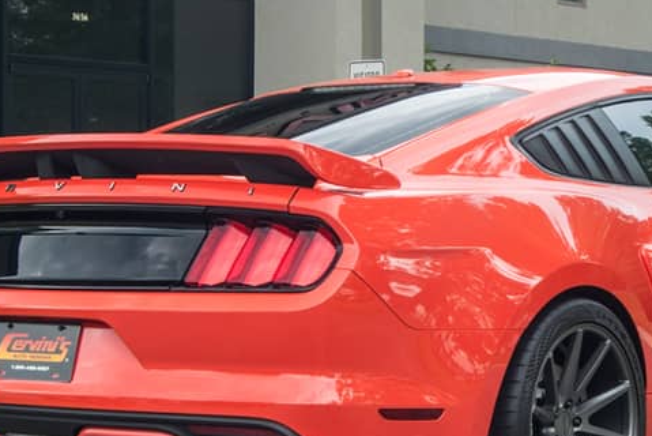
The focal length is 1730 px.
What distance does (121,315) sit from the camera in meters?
4.68

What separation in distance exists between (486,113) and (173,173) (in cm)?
110

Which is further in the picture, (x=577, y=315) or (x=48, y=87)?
(x=48, y=87)

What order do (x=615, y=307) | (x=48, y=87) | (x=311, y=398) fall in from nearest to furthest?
(x=311, y=398) < (x=615, y=307) < (x=48, y=87)

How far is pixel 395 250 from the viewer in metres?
4.62

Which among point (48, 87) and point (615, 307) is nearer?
point (615, 307)

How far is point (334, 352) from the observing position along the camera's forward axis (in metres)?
4.54

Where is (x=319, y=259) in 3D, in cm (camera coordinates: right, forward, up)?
(-2, 456, -11)

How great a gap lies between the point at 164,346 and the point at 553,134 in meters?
1.55

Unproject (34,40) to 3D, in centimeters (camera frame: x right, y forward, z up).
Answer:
(-321, 1957, 196)

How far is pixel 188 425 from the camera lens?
4569 mm

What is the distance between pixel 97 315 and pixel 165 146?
19.4 inches

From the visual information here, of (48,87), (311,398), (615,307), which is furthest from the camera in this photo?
(48,87)

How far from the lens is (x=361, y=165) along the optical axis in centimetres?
467

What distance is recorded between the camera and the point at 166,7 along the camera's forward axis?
21004mm

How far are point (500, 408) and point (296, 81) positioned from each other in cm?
1635

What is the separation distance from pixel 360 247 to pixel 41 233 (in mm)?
987

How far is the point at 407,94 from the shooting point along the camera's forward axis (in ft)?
18.5

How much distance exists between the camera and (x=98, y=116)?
20.3 meters

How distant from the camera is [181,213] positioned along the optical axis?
4.71 meters

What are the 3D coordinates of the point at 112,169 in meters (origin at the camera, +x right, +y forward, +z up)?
(-0.59, 4.87, 0.13)

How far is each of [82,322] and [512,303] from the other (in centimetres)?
119
